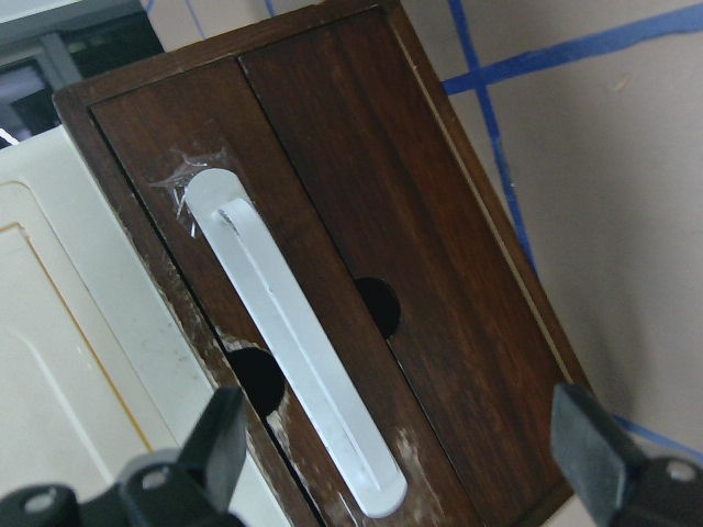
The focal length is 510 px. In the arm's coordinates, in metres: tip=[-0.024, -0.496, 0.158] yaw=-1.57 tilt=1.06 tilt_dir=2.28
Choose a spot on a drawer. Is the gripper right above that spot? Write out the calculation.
Drawer: pixel (439, 210)
Where the gripper would land: (696, 182)
Offset right in the image ≈ -0.107 m
Offset up in the image ≈ -0.065 m
Image right, in the arm's axes = (cos(yaw), sin(yaw)) = (cos(-1.57), sin(-1.57)) = (0.001, -1.000)
Image up, in the arm's axes = (-sin(yaw), cos(yaw)) = (1.000, 0.001)
Move = offset right · image right + offset up · image up = -0.107 · (0.001, -1.000) + (-0.065) · (1.000, 0.001) = (-0.065, 0.107) m
Goal = tip + move = (-0.024, -0.496) + (-0.065, 0.107) = (-0.089, -0.389) m
Distance to move = √((-0.065)² + 0.107²) = 0.125 m
Lined up (within 0.02 m)? 0.125 ≥ 0.02, so no
